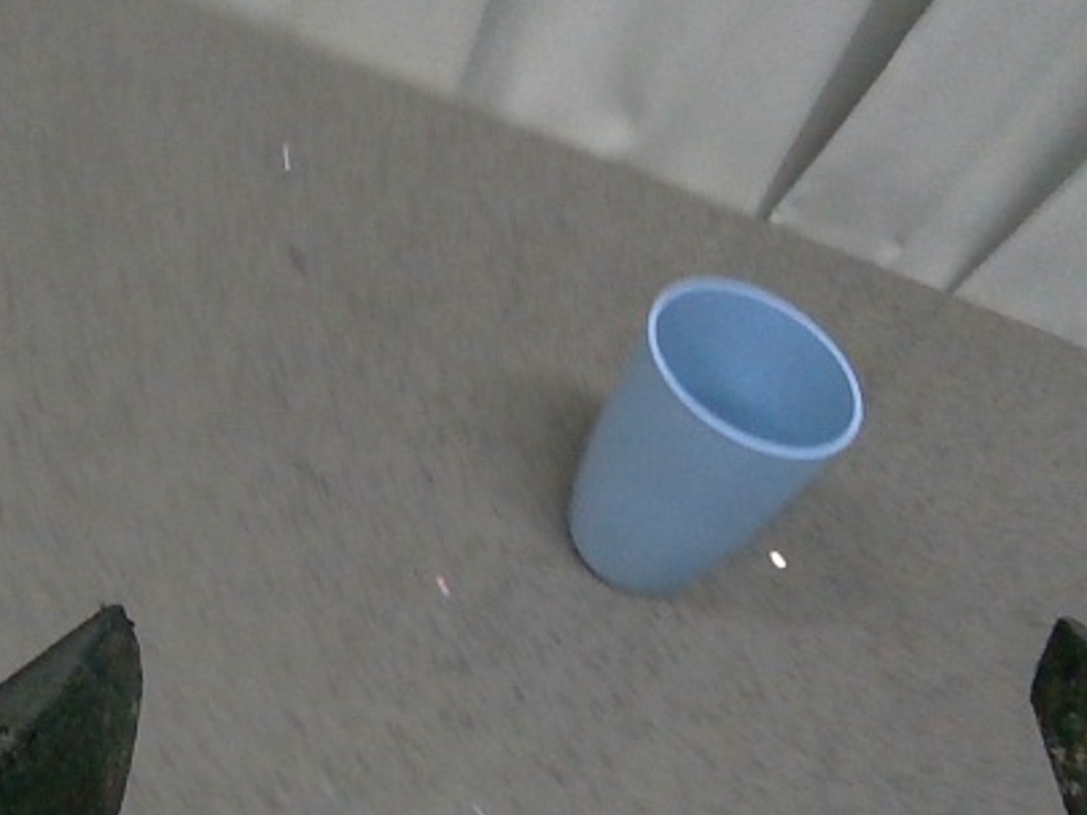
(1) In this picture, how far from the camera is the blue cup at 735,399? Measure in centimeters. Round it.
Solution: 40 cm
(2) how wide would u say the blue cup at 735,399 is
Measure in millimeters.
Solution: 69 mm
